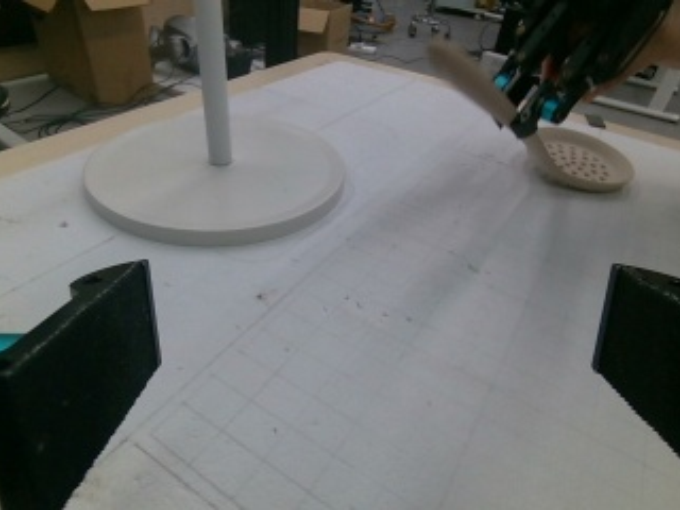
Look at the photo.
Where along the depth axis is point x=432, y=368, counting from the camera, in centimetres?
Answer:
24.5
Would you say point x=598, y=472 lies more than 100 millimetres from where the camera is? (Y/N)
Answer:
Y
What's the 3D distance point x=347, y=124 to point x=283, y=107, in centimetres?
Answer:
8.2
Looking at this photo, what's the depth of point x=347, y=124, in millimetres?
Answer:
521
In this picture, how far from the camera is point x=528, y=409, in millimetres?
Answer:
231
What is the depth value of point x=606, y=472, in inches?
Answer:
8.2
